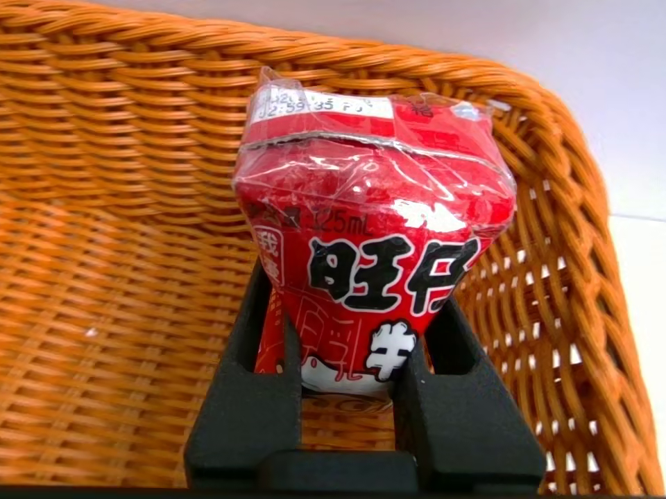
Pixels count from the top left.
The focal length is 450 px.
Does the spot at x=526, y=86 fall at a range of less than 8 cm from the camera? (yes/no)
no
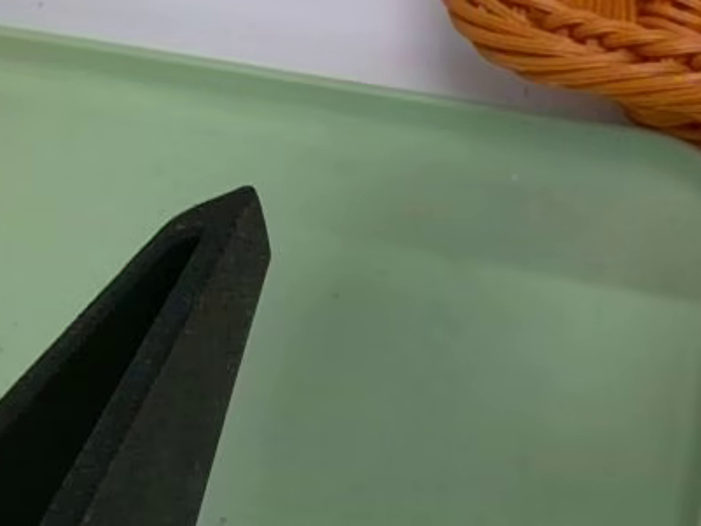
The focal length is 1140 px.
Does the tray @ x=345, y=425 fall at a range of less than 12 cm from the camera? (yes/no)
no
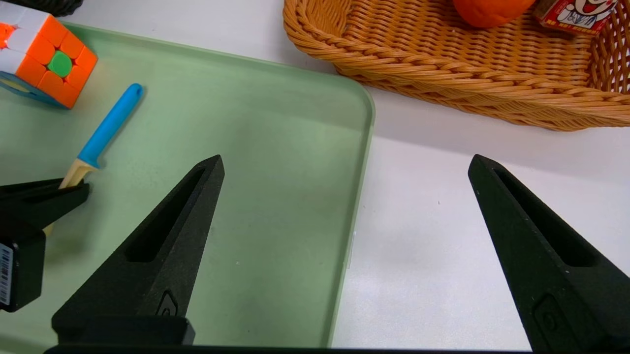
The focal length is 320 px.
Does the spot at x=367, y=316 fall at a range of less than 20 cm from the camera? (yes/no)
no
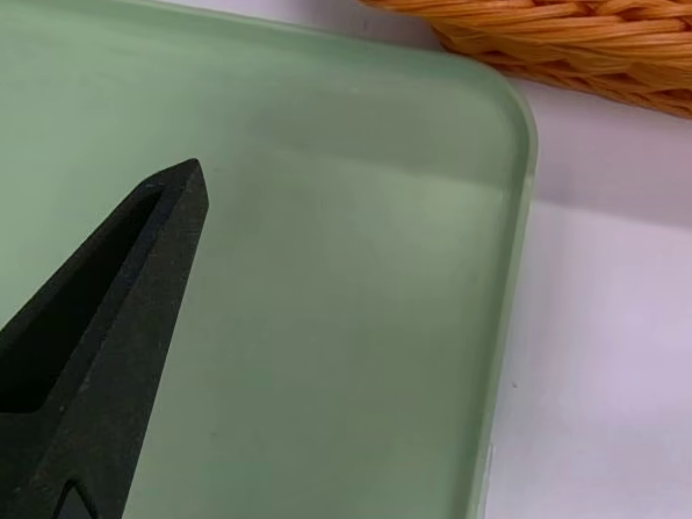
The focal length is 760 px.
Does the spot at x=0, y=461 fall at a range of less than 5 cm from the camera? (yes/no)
no
